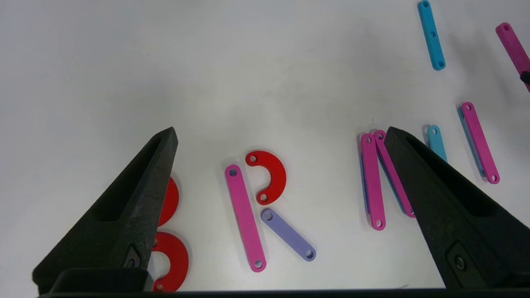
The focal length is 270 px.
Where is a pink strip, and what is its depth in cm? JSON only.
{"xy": [232, 172], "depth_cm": 33.1}
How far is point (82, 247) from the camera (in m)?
0.07
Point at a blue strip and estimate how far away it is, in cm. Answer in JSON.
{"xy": [429, 32], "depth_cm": 41.8}
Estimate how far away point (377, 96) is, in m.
0.39
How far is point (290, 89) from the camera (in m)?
0.37
